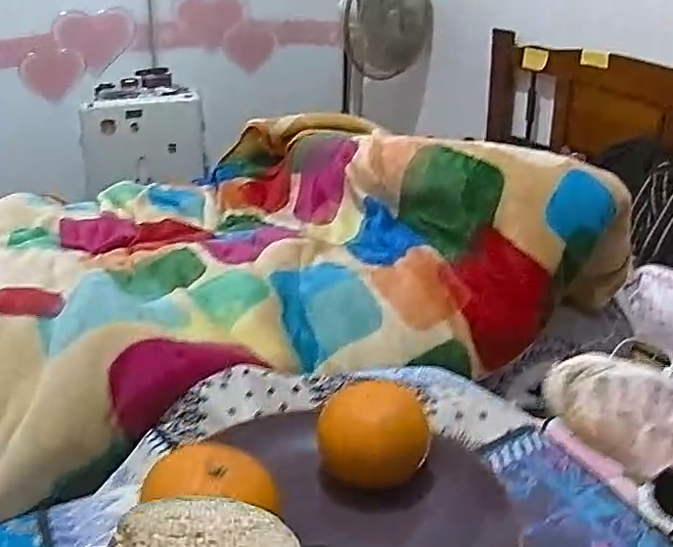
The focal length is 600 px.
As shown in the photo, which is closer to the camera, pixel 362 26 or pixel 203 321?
pixel 203 321

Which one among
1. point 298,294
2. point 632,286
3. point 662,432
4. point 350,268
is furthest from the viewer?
point 632,286

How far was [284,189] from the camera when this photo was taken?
110.8cm

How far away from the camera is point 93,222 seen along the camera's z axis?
95.7 centimetres

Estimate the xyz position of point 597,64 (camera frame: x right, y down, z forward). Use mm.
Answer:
(701, -578, 1425)

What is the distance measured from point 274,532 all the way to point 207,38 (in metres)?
2.177

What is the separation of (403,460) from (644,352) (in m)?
0.829

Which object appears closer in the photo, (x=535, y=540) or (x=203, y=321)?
(x=535, y=540)

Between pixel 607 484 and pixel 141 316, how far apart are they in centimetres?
41.9

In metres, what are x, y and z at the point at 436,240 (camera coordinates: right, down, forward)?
(0.136, -0.048, 0.813)

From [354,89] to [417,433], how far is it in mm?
1994

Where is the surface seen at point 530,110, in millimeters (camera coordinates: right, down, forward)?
(581, -497, 1676)

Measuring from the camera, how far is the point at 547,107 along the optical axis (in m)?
1.621

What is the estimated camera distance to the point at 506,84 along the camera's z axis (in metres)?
1.713

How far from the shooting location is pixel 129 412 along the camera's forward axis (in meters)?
0.460

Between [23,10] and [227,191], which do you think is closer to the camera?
[227,191]

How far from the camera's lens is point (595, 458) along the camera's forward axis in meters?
0.380

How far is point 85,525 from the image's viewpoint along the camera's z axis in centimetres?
28.6

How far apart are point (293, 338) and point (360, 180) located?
0.368m

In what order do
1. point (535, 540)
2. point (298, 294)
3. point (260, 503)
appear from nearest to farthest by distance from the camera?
1. point (260, 503)
2. point (535, 540)
3. point (298, 294)

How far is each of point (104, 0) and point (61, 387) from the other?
179.4 cm

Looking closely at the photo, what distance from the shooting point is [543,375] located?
0.749 meters

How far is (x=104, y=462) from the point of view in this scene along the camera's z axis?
45.0cm
